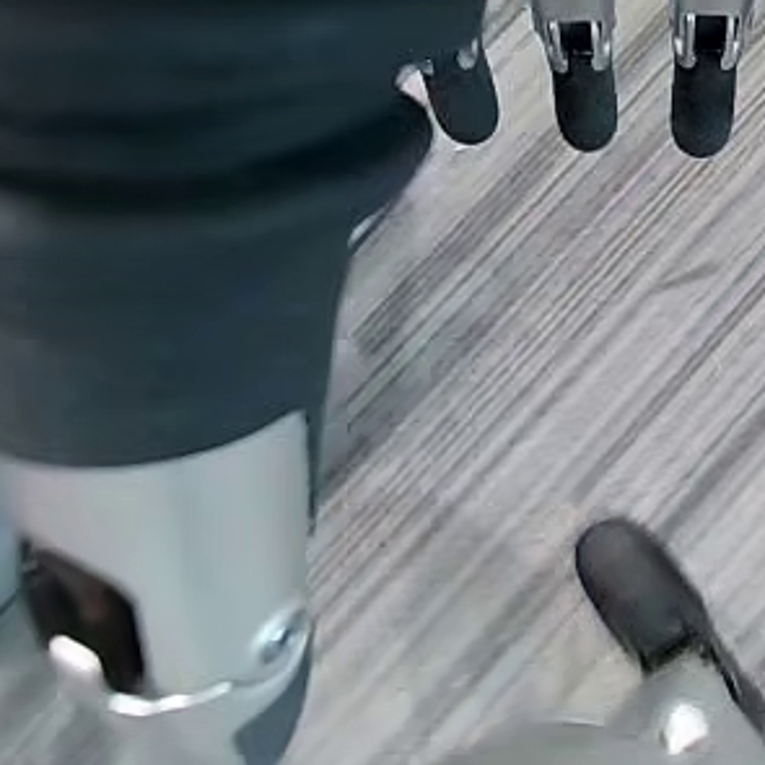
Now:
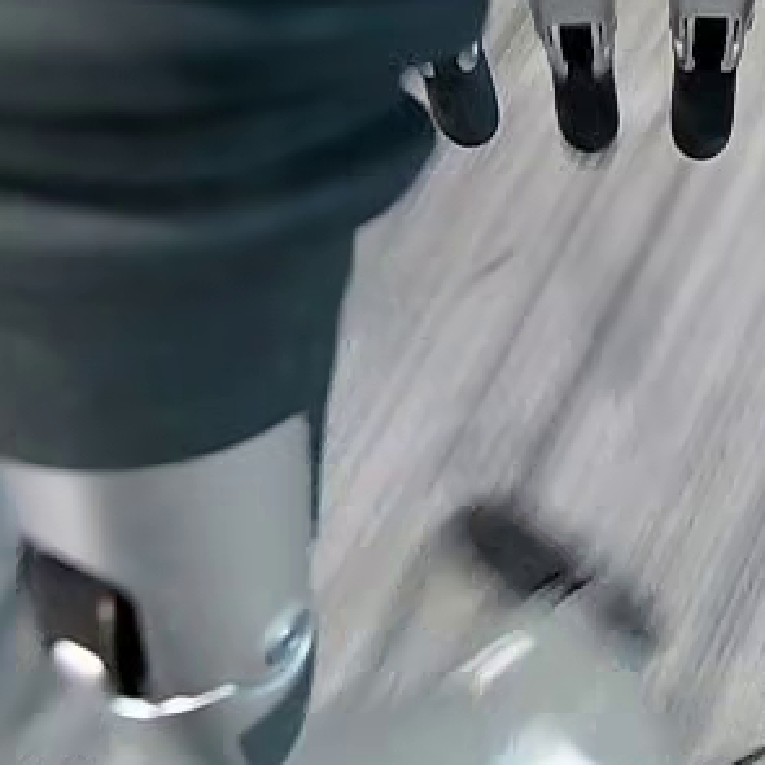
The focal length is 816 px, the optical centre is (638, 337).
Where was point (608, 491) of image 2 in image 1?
out of view
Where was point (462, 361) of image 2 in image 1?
[643, 362]
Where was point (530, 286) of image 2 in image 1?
[735, 299]
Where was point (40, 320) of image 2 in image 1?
on the gripper
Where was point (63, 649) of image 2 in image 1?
on the gripper
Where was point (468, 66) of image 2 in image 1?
on the gripper
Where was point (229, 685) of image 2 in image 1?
on the gripper
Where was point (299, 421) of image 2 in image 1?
on the gripper
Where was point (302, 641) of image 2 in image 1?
on the gripper
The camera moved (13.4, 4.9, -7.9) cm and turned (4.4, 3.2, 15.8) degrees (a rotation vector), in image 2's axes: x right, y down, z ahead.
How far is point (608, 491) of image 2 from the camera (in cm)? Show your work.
Match in image 1: out of view, so can't triangulate
Depth by eye ≈ 67.1 cm
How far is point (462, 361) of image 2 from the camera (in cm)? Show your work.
Match in image 1: (643, 362)
Lens distortion: small
Without the rotation = (643, 362) rotated by (-4.4, -3.2, -15.8) degrees = (613, 428)
Parallax in x = 613 − 462 = 151 px
Pixels from centre = 613 − 638 = -25 px
Depth = (focal length × move right − pixels from centre × move ahead) / parallax = (816 × 13.4 − (-25) × (-7.9)) / 151 = (10934.4 − 197.5) / 151 = 10736.9 / 151 = 71.1 cm
